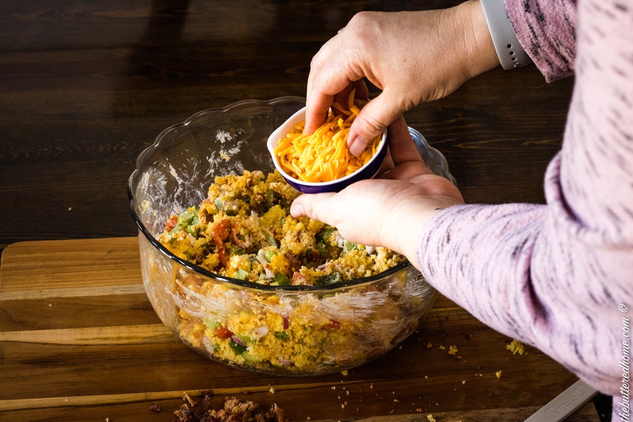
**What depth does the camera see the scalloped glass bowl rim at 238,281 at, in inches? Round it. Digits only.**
25

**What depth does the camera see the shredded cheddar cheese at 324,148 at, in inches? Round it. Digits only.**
28

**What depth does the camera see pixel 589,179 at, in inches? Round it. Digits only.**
18

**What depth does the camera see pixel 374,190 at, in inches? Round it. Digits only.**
25

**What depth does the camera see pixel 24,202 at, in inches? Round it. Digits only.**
35

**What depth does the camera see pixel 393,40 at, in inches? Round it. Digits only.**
26

